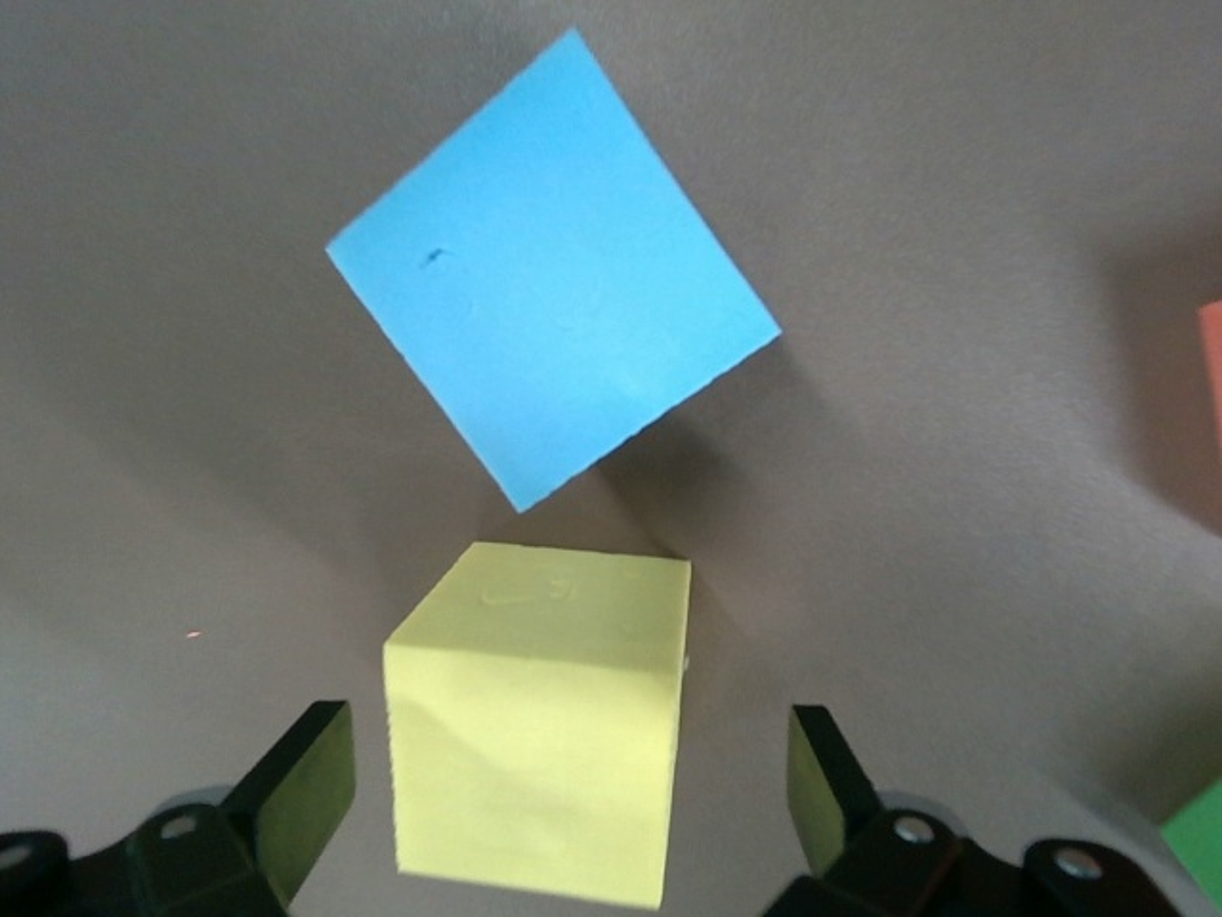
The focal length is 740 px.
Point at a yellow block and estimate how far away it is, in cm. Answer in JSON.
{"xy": [539, 734], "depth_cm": 15.5}
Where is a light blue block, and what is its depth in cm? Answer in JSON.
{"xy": [550, 258], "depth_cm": 12.9}
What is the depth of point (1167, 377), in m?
0.172
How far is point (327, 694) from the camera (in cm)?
23.5
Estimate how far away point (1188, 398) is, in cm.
17.3
